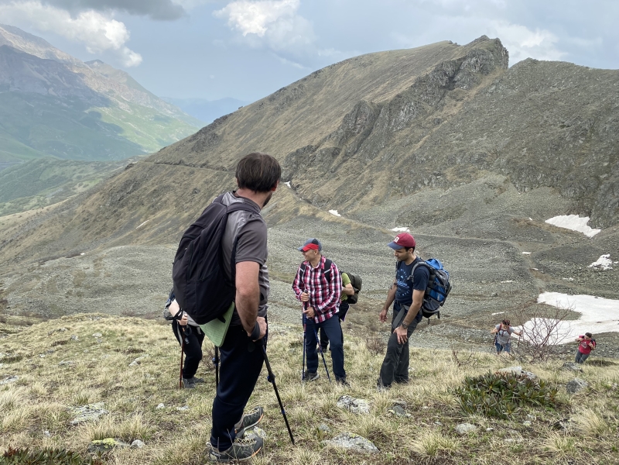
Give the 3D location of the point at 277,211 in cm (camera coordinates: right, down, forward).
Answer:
(-515, -329, 5925)

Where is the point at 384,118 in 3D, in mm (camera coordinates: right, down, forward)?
(14066, -21354, 69625)

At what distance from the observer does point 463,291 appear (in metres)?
26.9

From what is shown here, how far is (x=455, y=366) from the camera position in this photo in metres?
7.18

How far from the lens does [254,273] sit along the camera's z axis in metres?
2.97

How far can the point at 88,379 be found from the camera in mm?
7703

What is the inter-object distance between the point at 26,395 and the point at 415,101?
71604 mm

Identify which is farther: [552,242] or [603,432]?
[552,242]

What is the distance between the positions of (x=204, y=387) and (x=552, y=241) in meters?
38.0

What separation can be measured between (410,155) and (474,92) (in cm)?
1875

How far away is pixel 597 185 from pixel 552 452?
46704 mm

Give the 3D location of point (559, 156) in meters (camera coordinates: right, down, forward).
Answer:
(30.62, -9.23, 45.22)

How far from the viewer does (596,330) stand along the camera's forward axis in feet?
57.9

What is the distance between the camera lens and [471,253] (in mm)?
34656

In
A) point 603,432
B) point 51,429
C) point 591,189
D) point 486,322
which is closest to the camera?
point 603,432

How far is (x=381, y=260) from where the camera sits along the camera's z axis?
35.8 m

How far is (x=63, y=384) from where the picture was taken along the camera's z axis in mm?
7398

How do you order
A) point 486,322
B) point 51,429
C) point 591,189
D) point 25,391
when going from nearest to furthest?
point 51,429
point 25,391
point 486,322
point 591,189

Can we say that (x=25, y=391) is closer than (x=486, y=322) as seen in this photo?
Yes

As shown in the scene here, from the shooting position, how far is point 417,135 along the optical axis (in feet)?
208

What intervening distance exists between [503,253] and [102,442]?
3530 cm

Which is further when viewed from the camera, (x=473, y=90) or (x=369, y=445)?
(x=473, y=90)

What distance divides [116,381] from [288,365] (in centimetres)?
353
